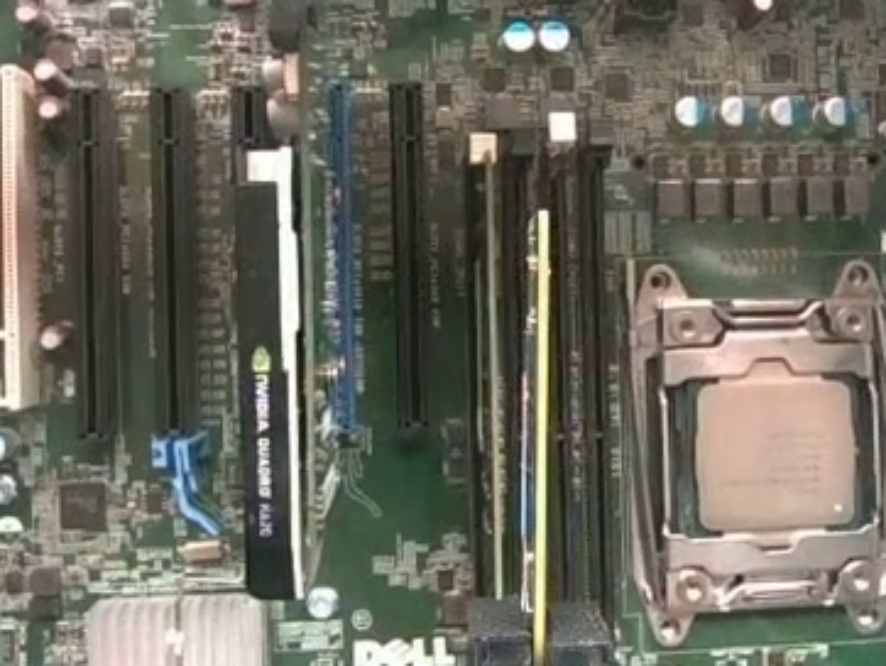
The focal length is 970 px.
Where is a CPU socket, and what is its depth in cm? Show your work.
Position in the image: (772, 503)
Opposite edges: (768, 300), (772, 609)
Span in pixels = sqrt((772 - 768)^2 + (609 - 300)^2) = 309 px
True span ≈ 8.3 cm
Distance from the camera = focal length * true span / span in pixels = 970 * 8.3 / 309 = 26.1 cm
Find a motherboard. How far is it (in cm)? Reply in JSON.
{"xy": [385, 297], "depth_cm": 25.8}
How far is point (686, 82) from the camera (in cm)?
26.6
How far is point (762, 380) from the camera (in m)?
0.259
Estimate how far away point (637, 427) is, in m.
0.259
